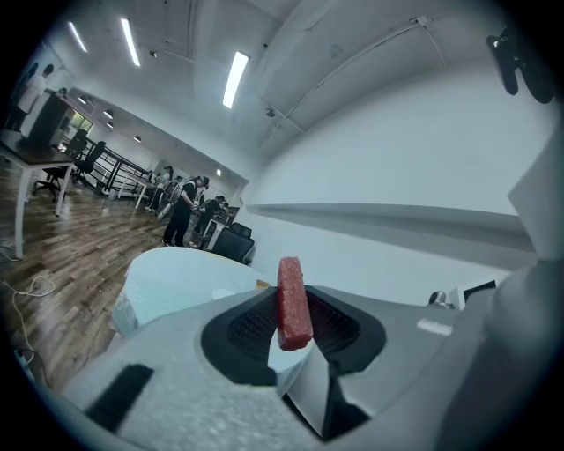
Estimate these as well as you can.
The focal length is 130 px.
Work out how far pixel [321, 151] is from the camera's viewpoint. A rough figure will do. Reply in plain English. Pixel [321, 151] appears at a camera distance of 137 centimeters.
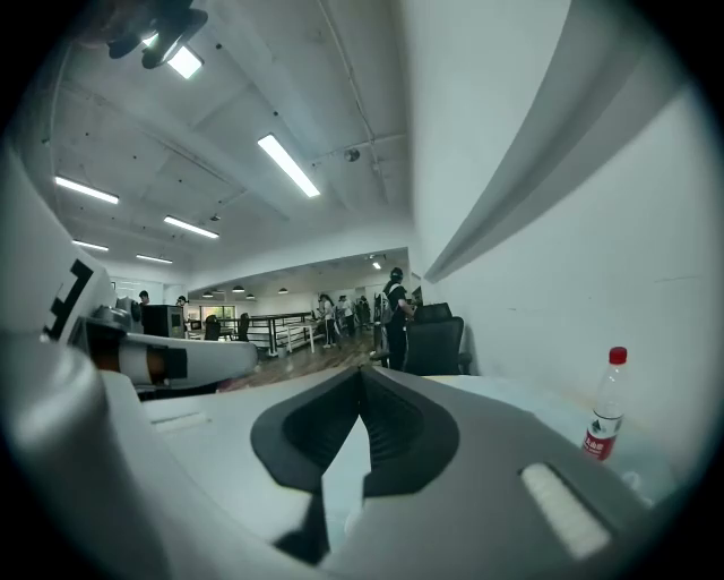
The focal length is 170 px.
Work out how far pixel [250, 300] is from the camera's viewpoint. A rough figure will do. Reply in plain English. Pixel [250, 300] appears at a camera distance of 477 centimeters.
